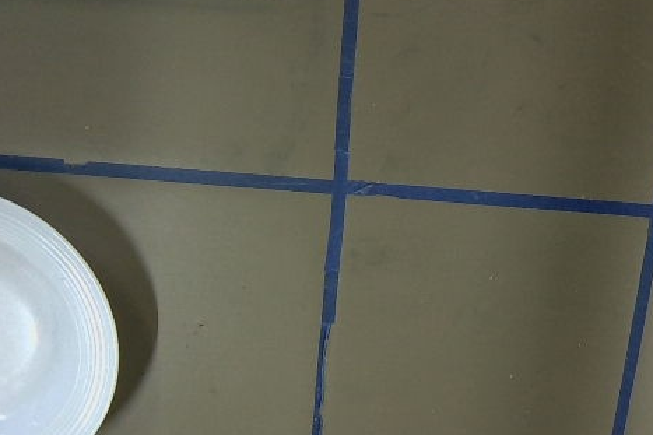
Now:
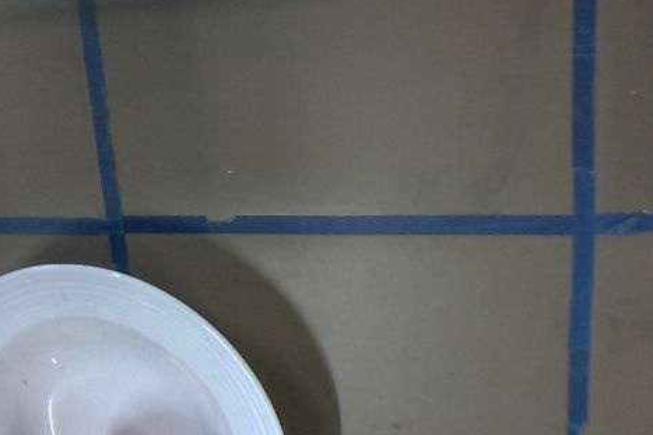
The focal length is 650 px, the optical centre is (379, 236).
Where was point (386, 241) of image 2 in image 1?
[204, 188]
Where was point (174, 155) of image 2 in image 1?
[41, 110]
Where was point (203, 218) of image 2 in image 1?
[61, 161]
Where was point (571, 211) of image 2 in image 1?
[332, 178]
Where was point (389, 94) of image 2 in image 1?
[215, 85]
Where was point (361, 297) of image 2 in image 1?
[182, 228]
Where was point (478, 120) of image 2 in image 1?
[275, 111]
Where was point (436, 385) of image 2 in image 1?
[233, 295]
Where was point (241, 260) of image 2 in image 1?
[89, 195]
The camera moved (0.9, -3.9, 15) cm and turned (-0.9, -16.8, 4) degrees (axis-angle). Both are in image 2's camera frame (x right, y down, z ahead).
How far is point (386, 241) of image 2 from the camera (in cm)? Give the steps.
Match in image 1: (204, 188)
Lens distortion: small
With the camera's turn undone = (204, 188) rotated by (0.9, 16.8, -4) degrees = (395, 185)
Parallax in y = 185 - 241 = -56 px
Pixels from centre = 185 - 236 = -51 px
Depth = (focal length * move down - pixels from centre * move ahead) / parallax = (650 * (-3.9) - (-51) * 15) / (-56) = (-2535 - (-765)) / (-56) = -1770 / (-56) = 31.6 cm
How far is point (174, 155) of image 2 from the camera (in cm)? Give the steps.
Match in image 1: (41, 110)
Lens distortion: small
With the camera's turn undone = (41, 110) rotated by (0.9, 16.8, -4) degrees = (249, 128)
Parallax in x = 249 - 174 = 75 px
Pixels from centre = 249 - 379 = -130 px
Depth = (focal length * move right - pixels from centre * move ahead) / parallax = (650 * 0.9 - (-130) * 15) / 75 = (585 - (-1950)) / 75 = 2535 / 75 = 33.8 cm
